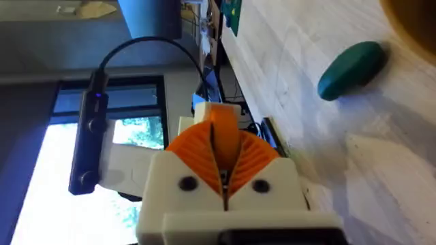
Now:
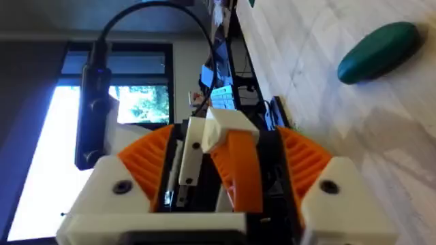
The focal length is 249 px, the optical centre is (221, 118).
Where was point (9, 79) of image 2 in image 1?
[1, 122]
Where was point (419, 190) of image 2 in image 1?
[406, 196]
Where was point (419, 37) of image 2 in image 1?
[384, 53]
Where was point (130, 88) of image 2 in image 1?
[123, 121]
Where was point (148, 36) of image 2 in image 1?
[140, 69]
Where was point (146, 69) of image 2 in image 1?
[139, 101]
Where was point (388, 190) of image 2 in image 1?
[378, 199]
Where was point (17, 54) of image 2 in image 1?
[9, 96]
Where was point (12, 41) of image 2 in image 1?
[4, 83]
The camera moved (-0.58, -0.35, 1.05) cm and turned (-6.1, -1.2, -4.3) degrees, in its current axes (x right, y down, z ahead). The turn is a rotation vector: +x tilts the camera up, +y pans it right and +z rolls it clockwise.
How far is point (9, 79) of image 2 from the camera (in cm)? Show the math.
Same point in image 1: (1, 122)
Lens distortion: small
Corrected for the turn = (1, 122) rotated by (6.1, 1.2, 4.3) degrees = (10, 79)
Parallax in x = 10 - 9 = 1 px, too small to triangulate
Estimated depth ≈ 306.1 cm
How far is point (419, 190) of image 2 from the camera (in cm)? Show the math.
Same point in image 1: (406, 196)
Lens distortion: small
Corrected for the turn = (406, 196) rotated by (6.1, 1.2, 4.3) degrees = (403, 182)
Parallax in x = 403 - 419 = -16 px
Pixels from centre = 403 - 221 = 182 px
Depth = (focal length · move right - pixels from centre · move ahead) / parallax = (249 · (-0.58) - 182 · 1.05) / (-16) = (-144.42 - 191.1) / (-16) = -335.52 / (-16) = 21.0 cm
